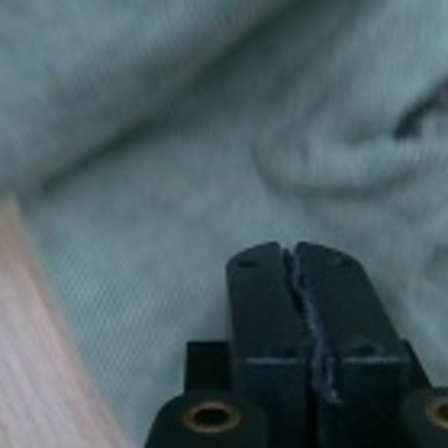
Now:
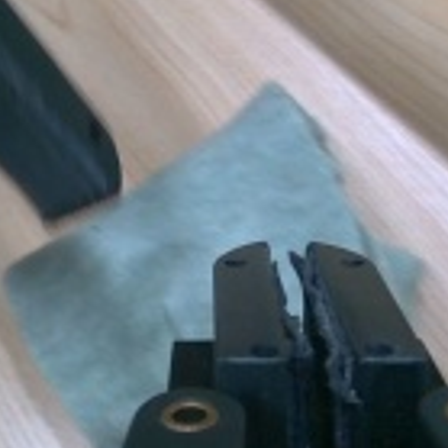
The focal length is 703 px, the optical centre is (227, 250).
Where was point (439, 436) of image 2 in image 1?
on the gripper
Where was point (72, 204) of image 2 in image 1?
moved
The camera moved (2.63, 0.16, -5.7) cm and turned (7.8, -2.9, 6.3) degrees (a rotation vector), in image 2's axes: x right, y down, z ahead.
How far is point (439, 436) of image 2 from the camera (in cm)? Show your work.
Match in image 1: it moves with the camera, so can't triangulate
Depth by eye ≈ 5.8 cm
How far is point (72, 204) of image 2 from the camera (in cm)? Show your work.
Match in image 1: it moved, so can't triangulate
Depth by eye ≈ 13.1 cm
